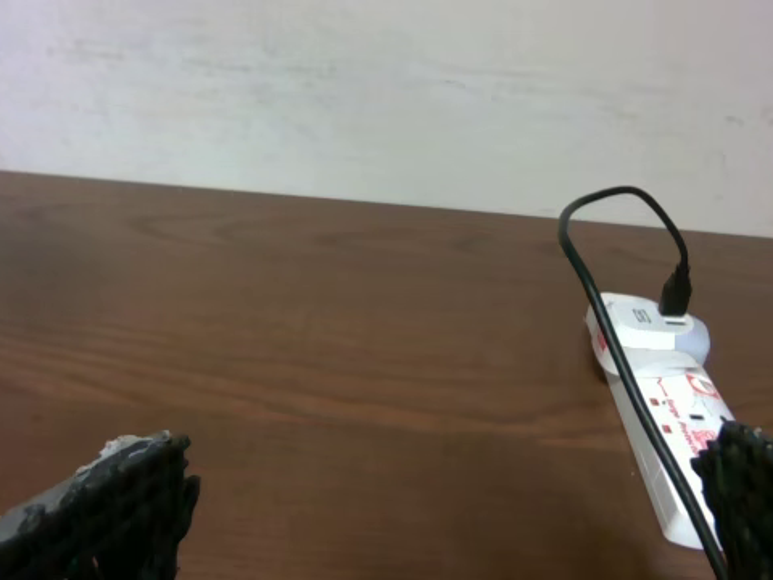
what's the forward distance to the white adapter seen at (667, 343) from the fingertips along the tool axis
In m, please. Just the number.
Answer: 0.240
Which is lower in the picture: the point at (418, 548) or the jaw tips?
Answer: the point at (418, 548)
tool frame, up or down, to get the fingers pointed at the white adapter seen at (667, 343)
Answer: down
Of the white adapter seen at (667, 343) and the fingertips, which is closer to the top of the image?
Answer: the white adapter seen at (667, 343)
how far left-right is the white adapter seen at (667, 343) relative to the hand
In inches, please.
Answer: 6.2 to the right
